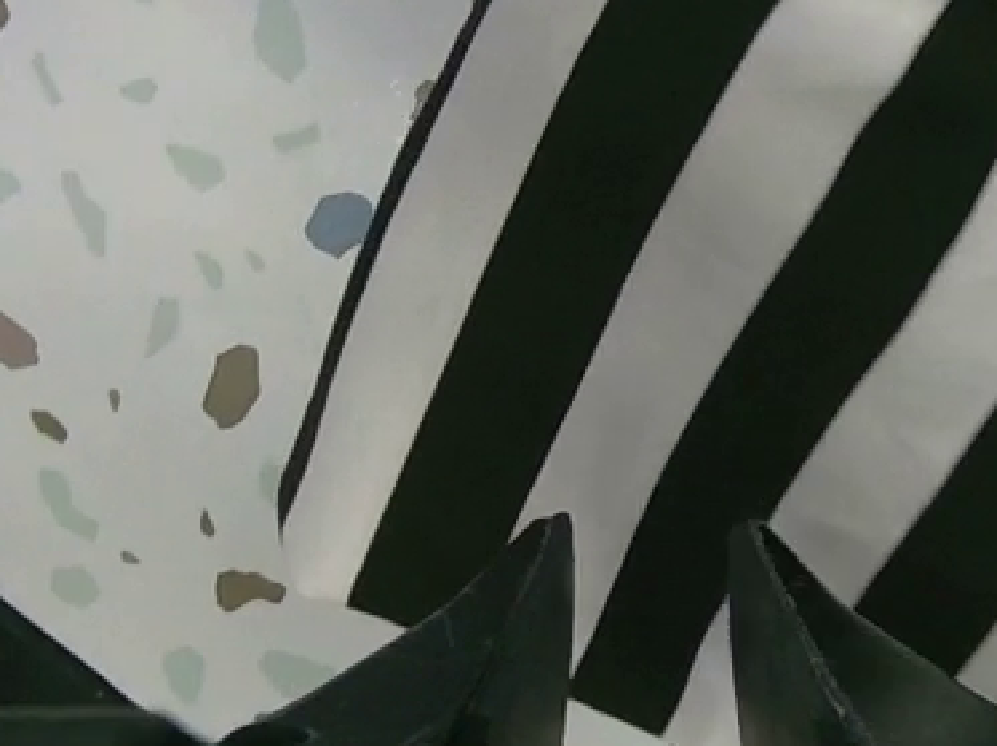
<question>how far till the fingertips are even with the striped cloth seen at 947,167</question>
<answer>Projected onto the approach axis, the distance from the fingertips to the striped cloth seen at 947,167 comes to 2.0 inches.</answer>
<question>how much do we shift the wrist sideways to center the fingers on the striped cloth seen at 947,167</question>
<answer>The left/right gap between the gripper fingers and the striped cloth seen at 947,167 measures 1.8 inches to the right.</answer>
